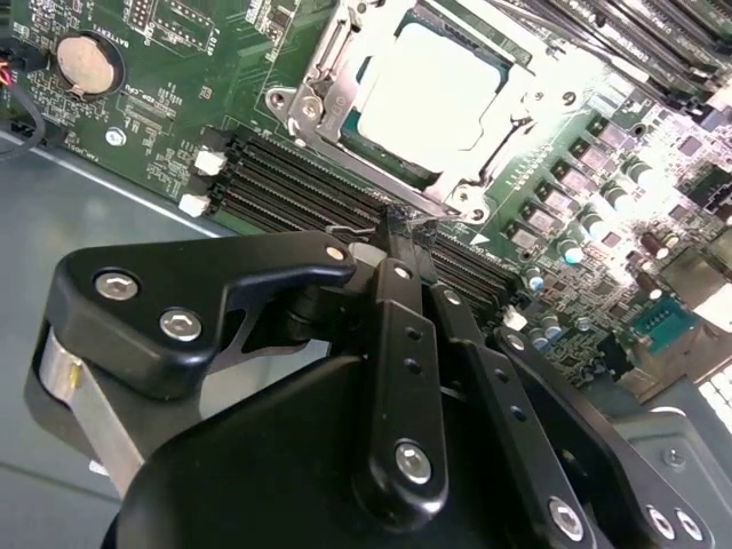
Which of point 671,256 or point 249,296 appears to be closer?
point 249,296

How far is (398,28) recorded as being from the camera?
15.2 cm

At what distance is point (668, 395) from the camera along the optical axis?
204mm

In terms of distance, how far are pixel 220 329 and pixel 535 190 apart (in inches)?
6.07

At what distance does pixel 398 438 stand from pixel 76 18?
0.604 ft

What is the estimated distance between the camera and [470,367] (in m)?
0.094

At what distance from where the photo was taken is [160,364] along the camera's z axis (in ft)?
0.217

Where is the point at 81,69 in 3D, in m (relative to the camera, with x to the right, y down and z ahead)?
(-0.103, -0.074, 0.164)

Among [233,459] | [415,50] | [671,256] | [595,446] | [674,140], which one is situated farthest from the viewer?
[671,256]

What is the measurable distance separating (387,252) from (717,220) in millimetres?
154

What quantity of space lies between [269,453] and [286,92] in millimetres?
143

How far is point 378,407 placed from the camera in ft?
0.228

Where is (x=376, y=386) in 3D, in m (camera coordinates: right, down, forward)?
(0.002, 0.019, 0.075)

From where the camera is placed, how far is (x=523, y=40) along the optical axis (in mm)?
157

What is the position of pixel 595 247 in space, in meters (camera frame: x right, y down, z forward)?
(0.103, -0.011, 0.202)

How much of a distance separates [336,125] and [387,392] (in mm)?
123

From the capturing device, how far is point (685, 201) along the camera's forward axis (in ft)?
0.618

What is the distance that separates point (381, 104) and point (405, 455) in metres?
0.133

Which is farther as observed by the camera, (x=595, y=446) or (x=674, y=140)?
(x=674, y=140)

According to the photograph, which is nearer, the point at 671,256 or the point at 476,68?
the point at 476,68

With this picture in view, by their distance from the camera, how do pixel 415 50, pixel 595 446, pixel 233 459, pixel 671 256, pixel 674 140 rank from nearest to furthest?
pixel 233 459, pixel 595 446, pixel 415 50, pixel 674 140, pixel 671 256

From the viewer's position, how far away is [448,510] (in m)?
0.066

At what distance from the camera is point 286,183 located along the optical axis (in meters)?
0.188
